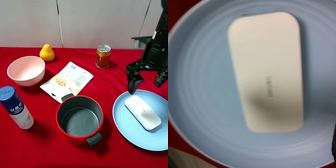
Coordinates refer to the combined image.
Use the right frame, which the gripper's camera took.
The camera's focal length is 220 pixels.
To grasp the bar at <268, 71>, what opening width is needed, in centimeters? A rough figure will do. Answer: I'd put it at 6 cm.
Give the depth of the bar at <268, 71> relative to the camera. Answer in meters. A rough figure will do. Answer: It's 0.21 m away.
